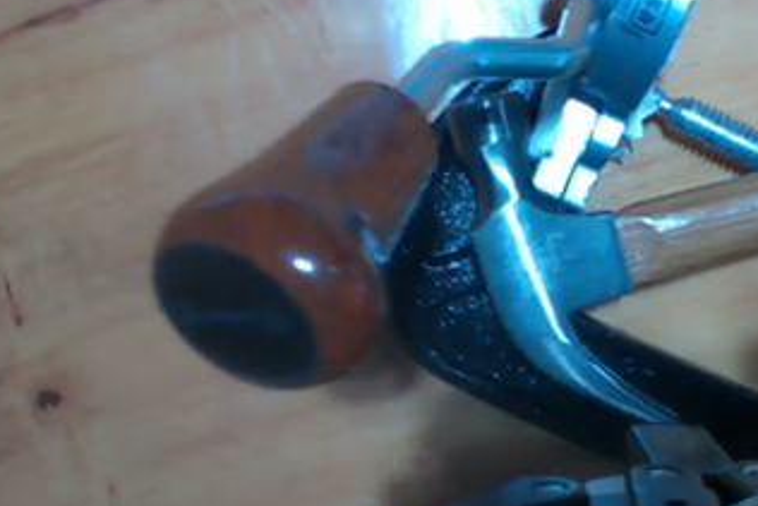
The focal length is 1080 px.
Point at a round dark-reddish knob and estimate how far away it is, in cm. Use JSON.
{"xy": [274, 245], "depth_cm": 18.5}
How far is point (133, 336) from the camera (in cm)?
41.5
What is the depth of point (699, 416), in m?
0.41
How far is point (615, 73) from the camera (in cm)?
34.7
